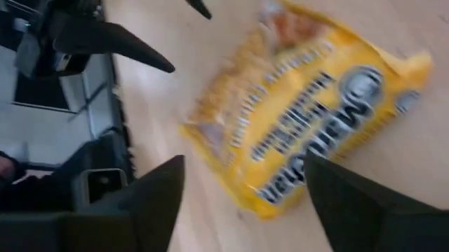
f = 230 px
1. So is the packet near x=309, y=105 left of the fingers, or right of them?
Right.
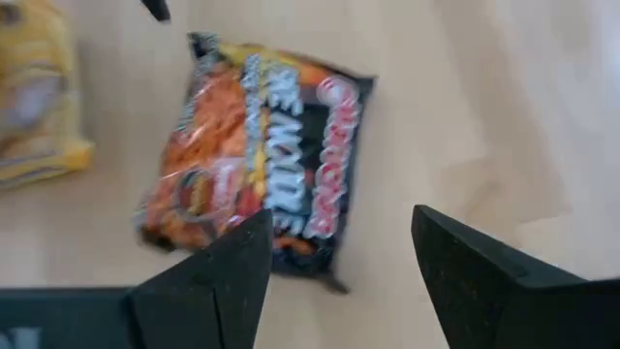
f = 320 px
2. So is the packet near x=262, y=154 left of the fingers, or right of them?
Left.
